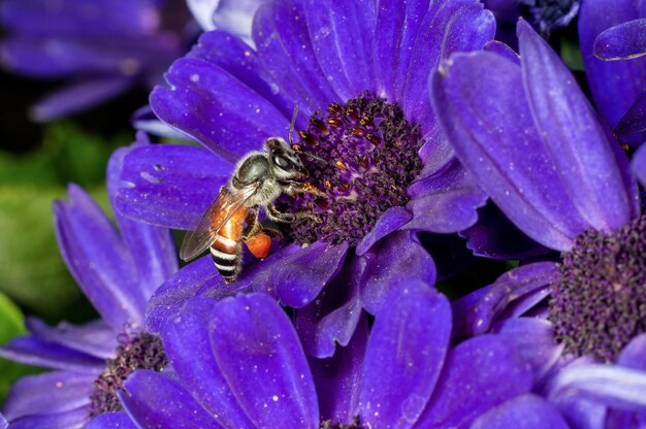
From where this photo was taken, how far away is the flower petal at (574,136)? Roughly is fine. -> The flower petal at (574,136) lies at roughly 86 millimetres from the camera.
Please verify whether the lens is less than 200 millimetres from the dark flower disc at (354,168). Yes or no? -> Yes.
What's the z-distance of the bee from the camera? Roughly is fine. -> From the viewpoint of this photo, the bee is 101 millimetres away.
Is the cineraria flower at (553,185) out past 210 millimetres from the camera? Yes or no? -> No.
What is the distance between the camera and the point at (527,320)? Roughly is fine. -> The distance from the camera to the point at (527,320) comes out to 88 millimetres.
Estimate how far from the lens the point at (283,207) is. Roughly is fine. -> In this image, the depth of the point at (283,207) is roughly 105 millimetres.
Estimate the distance between the camera and the point at (208,191). Roughly is fine. -> From the lens, the point at (208,191) is about 104 millimetres away.
